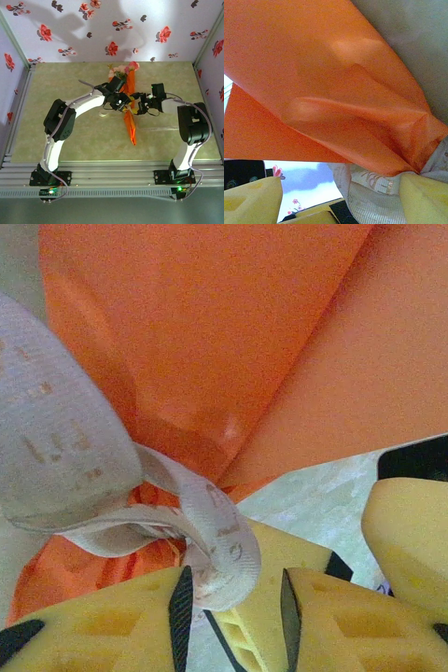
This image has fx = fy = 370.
Q1. Estimate depth: the paper at (242, 345). Spell it out.
A1. eight centimetres

Q2. Straight-line distance, the paper at (242, 345) to the ribbon at (45, 438)? Spell it out.
A2. five centimetres

Q3. What is the Euclidean distance between point (328, 286) and point (443, 567)? Spell it out.
A3. six centimetres

Q4. Quick sanity check: the ribbon at (45, 438) more than 14 centimetres out from the camera? (yes/no)
A4. no

Q5. distance from point (160, 596) to point (118, 429)? Spell it out.
A5. three centimetres

Q6. Give me the range from the camera to point (443, 567). Spell it out.
A6. six centimetres

Q7. From this vantage point, how far off is point (435, 509)? Spell it out.
A7. seven centimetres

